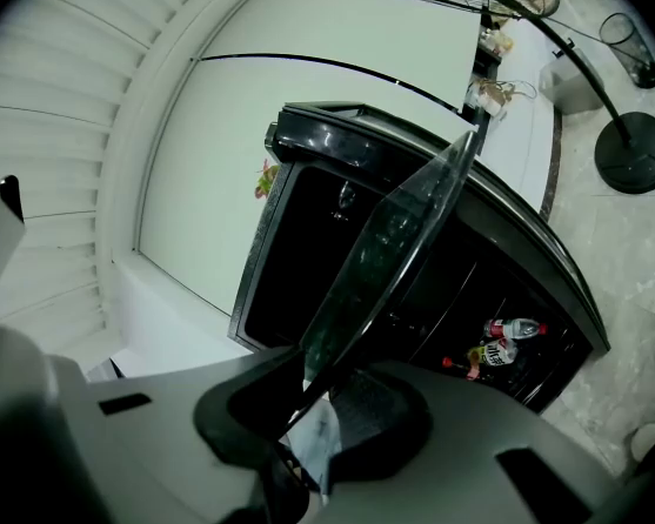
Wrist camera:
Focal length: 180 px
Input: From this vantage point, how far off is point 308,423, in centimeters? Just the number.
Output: 69.9
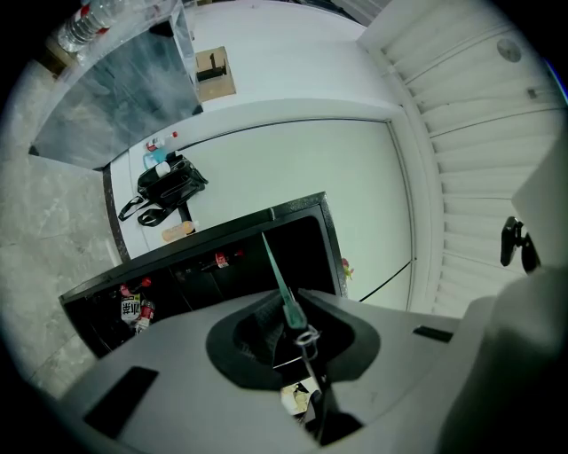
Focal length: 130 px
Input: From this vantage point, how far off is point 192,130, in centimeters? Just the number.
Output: 61.8
